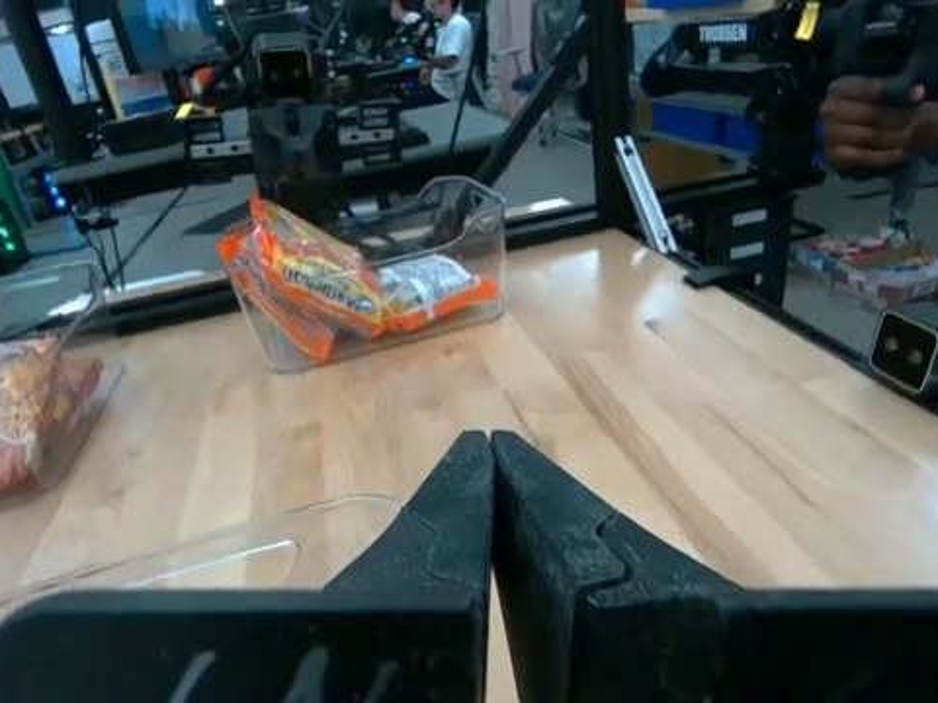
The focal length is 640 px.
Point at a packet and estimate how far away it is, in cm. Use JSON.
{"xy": [430, 286], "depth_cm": 58.6}
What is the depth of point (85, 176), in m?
1.004
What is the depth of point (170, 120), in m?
1.035
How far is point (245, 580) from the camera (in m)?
0.349
